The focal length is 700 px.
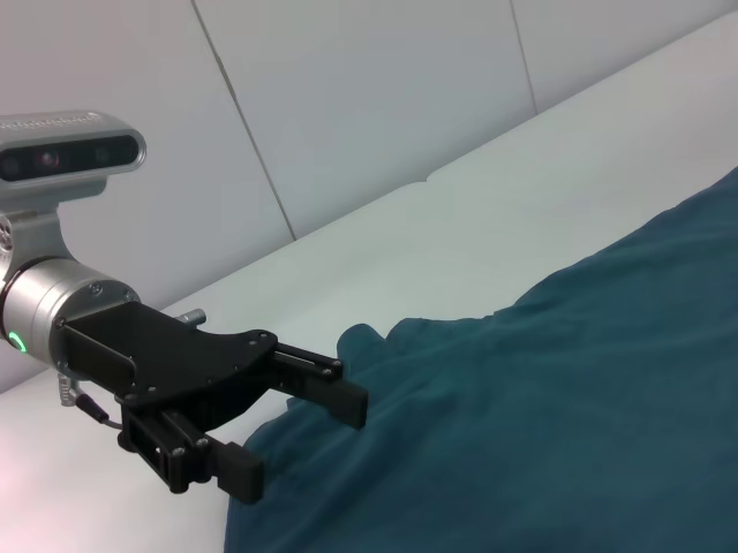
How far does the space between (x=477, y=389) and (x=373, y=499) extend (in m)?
0.101

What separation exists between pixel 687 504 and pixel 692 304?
0.567 feet

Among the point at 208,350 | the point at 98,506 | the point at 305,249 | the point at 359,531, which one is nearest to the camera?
the point at 208,350

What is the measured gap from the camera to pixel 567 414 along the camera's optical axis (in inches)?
16.19

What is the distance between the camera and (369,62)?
0.863 m

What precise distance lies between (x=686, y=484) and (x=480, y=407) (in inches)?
5.12

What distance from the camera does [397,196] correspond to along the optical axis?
0.876 metres

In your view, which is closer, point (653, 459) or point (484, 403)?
point (653, 459)

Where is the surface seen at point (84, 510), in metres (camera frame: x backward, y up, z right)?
(-0.522, -0.171, -0.215)

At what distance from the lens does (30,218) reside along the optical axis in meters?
0.377

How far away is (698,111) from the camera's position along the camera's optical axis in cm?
77.1

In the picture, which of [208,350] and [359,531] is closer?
[208,350]

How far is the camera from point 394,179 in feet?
3.032

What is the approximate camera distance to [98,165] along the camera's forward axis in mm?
384

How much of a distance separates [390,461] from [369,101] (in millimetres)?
563

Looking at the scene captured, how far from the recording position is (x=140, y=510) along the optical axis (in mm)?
499

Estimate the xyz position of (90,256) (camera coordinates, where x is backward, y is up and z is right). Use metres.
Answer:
(-0.795, 0.026, -0.322)

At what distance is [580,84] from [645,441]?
73.7 cm

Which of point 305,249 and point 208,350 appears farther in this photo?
point 305,249

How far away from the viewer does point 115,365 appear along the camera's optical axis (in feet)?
1.111

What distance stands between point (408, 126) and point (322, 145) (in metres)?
0.121

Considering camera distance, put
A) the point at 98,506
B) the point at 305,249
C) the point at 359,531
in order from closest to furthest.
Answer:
the point at 359,531, the point at 98,506, the point at 305,249

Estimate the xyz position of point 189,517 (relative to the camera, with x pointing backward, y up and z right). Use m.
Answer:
(-0.474, -0.161, -0.125)
